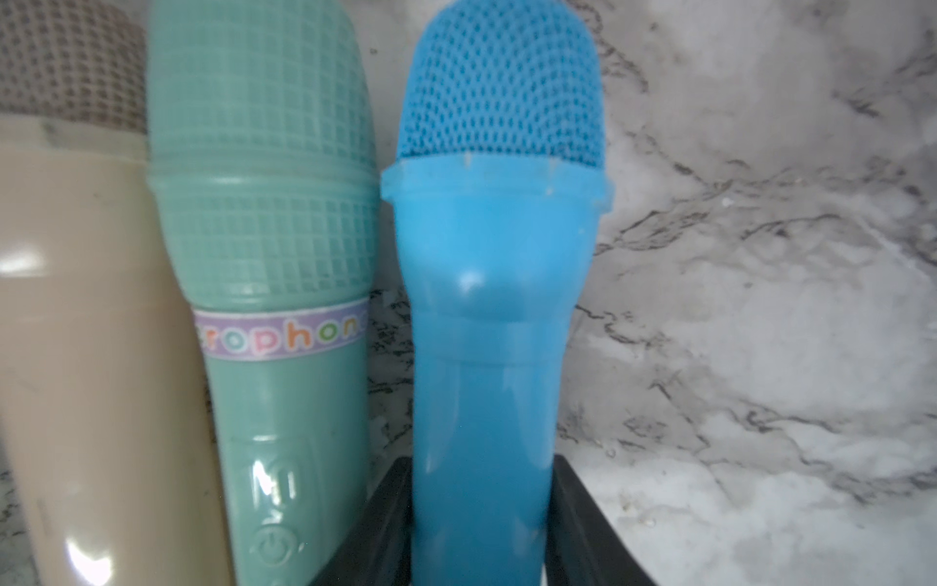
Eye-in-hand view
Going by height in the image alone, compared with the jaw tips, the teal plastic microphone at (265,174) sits higher.
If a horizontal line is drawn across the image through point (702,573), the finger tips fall above it.
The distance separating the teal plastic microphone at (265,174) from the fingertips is 88mm.
